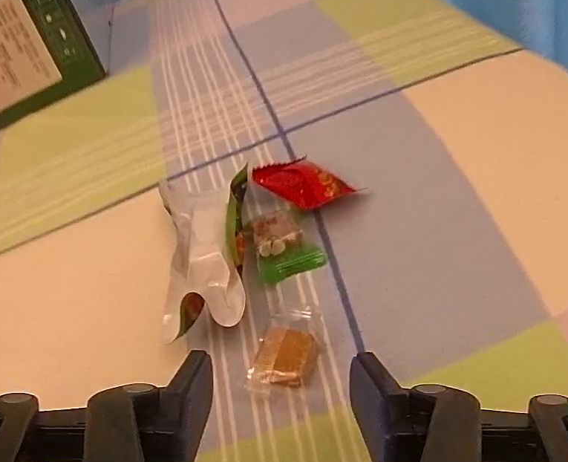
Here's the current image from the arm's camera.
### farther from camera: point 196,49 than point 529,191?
Yes

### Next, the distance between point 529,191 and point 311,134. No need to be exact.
13 cm

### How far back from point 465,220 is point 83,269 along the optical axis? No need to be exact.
5 cm

